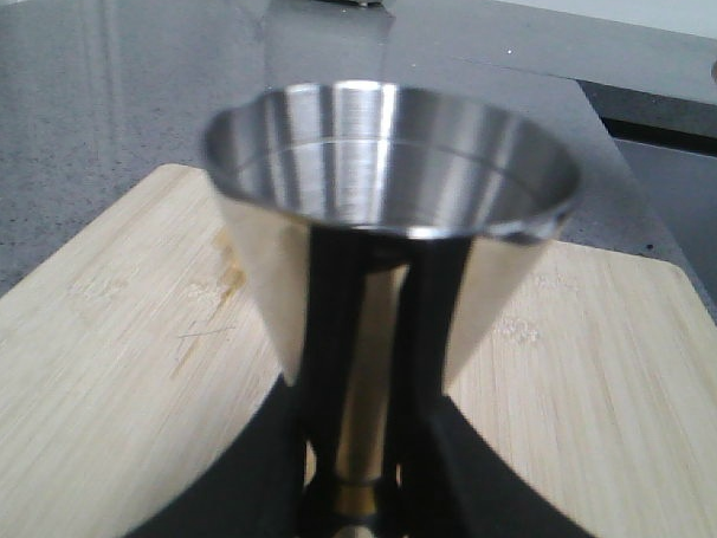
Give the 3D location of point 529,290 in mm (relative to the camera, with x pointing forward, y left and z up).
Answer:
(262, -76, -9)

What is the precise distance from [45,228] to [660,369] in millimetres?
278

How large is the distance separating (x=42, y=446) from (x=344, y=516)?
10.6 cm

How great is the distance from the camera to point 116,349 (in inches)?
7.74

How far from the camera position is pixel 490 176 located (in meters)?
0.088

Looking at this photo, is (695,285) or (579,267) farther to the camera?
(695,285)

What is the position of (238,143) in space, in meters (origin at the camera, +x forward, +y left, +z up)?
(0.083, 0.017, 0.018)

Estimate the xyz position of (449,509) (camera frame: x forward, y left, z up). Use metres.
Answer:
(0.077, -0.012, -0.031)

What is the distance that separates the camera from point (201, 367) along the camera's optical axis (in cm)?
19.5

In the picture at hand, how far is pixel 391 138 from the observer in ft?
0.304

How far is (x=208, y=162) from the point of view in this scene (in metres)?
0.073

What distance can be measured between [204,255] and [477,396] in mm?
127

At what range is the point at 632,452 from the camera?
0.191 metres

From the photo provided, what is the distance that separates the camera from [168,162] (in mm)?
360

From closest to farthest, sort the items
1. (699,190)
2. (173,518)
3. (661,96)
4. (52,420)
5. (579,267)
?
(173,518) < (52,420) < (579,267) < (661,96) < (699,190)

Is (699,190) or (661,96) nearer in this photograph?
(661,96)

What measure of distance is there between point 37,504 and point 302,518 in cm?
8.5

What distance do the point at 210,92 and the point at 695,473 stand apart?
42.4cm

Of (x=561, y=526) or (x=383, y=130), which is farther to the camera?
(x=383, y=130)

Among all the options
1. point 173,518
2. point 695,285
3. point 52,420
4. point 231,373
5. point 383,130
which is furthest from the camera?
point 695,285

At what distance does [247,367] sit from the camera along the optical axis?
0.198m

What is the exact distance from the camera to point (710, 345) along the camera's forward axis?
246mm

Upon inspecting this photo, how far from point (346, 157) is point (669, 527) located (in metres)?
0.149
